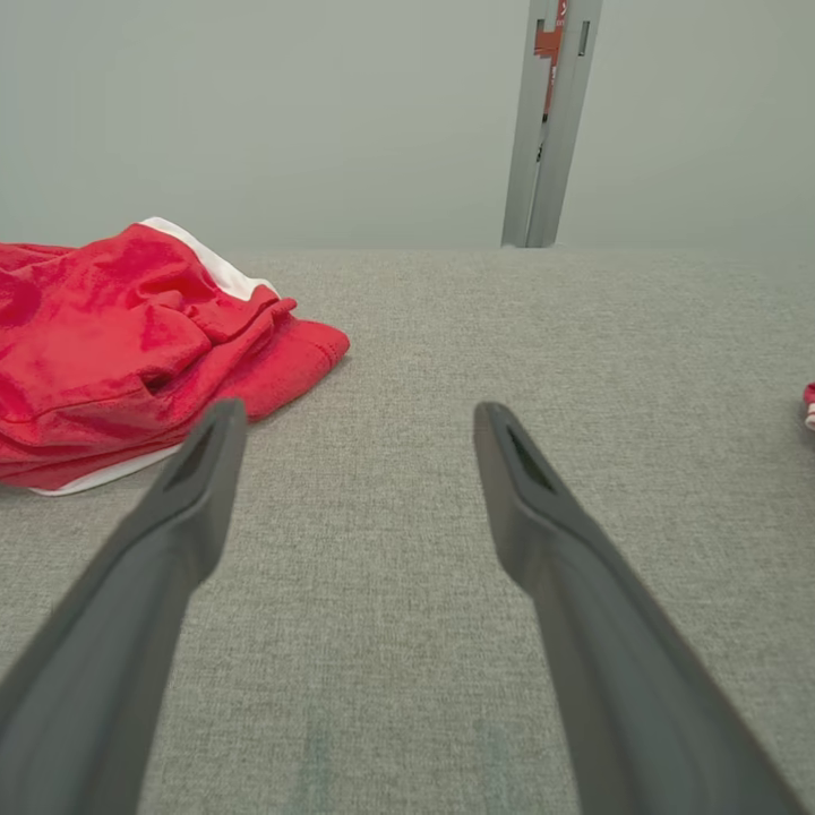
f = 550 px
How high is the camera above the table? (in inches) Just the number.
7

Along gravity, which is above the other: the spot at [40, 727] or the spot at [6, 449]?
spot at [40, 727]

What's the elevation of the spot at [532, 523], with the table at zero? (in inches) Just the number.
4

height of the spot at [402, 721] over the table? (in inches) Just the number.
0

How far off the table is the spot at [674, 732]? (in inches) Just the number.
5

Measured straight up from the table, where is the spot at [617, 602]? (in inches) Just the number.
5

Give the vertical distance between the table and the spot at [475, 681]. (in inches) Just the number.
0

